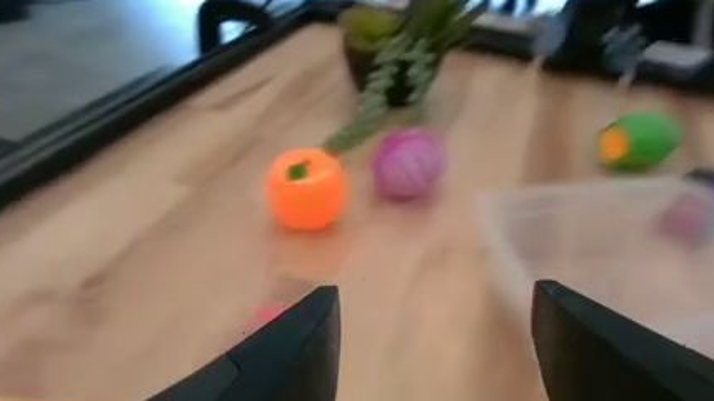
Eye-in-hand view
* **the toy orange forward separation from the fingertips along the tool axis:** 23 centimetres.
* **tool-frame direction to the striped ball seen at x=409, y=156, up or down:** Down.
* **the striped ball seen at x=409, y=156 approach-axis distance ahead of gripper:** 28 centimetres.
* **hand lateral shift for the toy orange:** 6 centimetres to the left.
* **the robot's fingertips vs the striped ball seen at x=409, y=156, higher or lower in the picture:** Lower.
